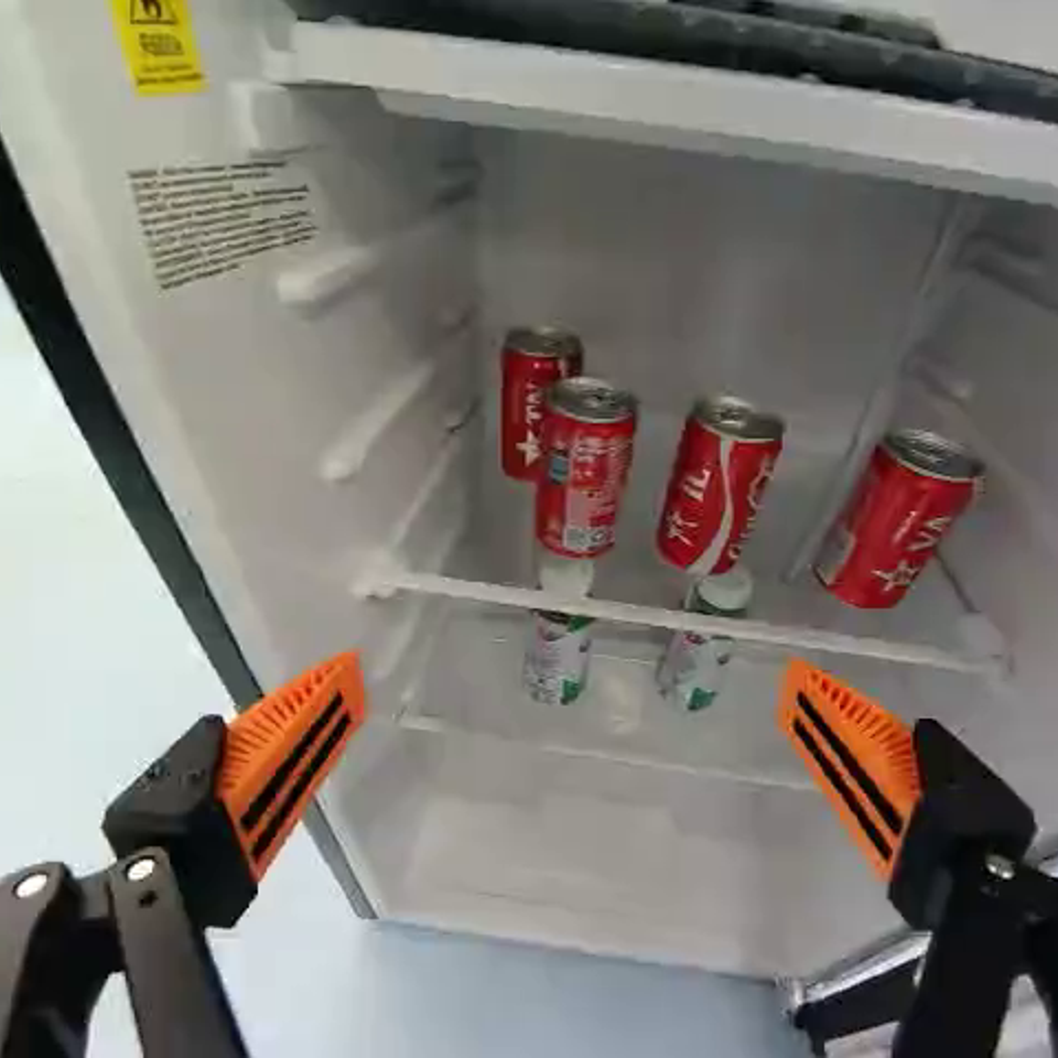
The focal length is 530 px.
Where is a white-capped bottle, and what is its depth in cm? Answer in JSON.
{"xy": [693, 666], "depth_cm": 43.4}
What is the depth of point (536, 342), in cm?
36.2
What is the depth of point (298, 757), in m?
0.137
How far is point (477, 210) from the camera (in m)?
0.419
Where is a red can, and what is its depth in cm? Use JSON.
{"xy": [730, 441], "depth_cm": 29.1}
